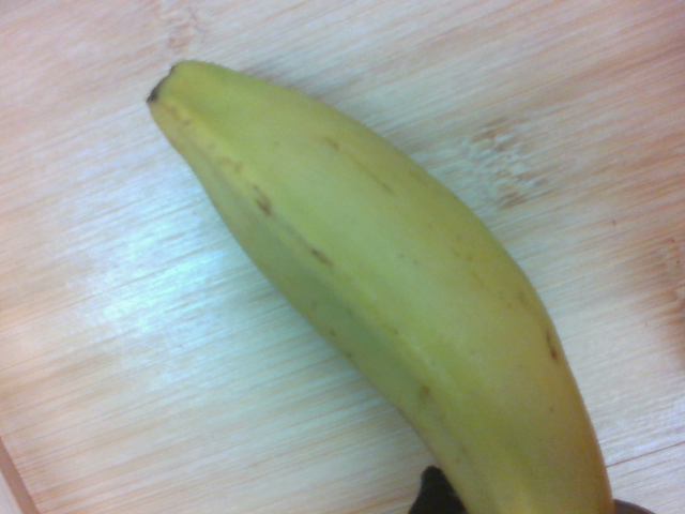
From the look of it, pixel 581,136 is 149 millimeters from the camera.
Straight-line distance, pixel 360,67 to pixel 292,39: 17 millimeters.
The distance from the camera to pixel 604,26 comes out to 146 millimeters.
